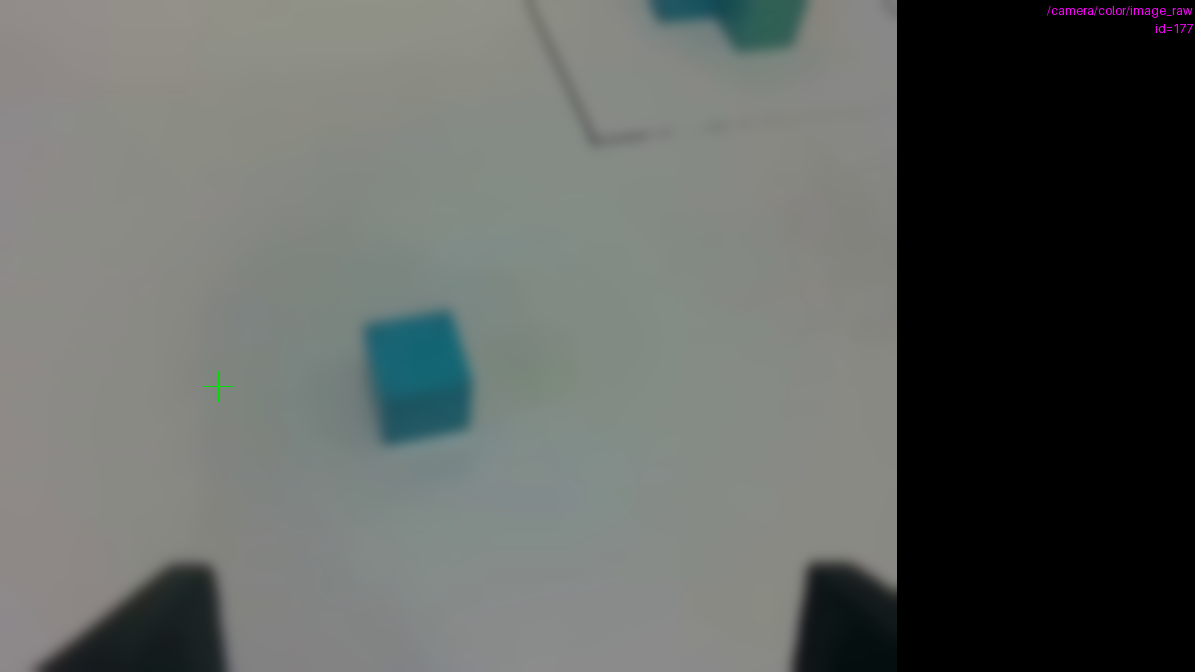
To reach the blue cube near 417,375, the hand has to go left.
